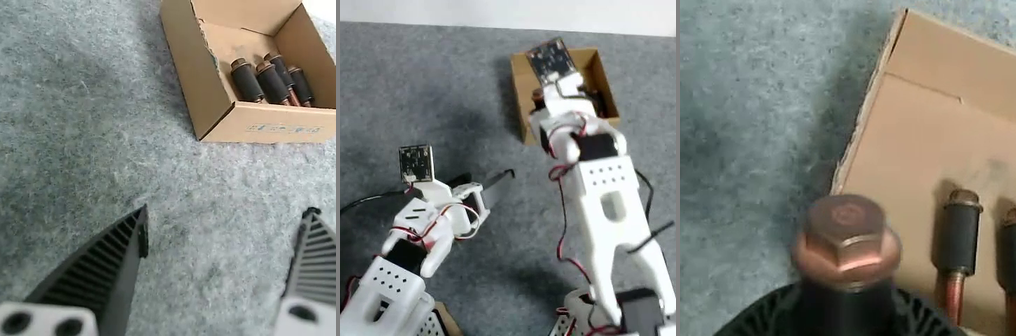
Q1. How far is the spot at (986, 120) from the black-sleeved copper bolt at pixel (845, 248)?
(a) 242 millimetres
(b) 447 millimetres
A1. (a) 242 millimetres

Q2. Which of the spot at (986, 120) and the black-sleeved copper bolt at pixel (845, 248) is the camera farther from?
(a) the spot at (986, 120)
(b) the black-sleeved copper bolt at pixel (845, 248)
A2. (a) the spot at (986, 120)

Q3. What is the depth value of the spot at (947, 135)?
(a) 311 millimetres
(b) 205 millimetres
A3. (a) 311 millimetres

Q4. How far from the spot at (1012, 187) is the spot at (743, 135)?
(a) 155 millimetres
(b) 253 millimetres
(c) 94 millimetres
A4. (a) 155 millimetres

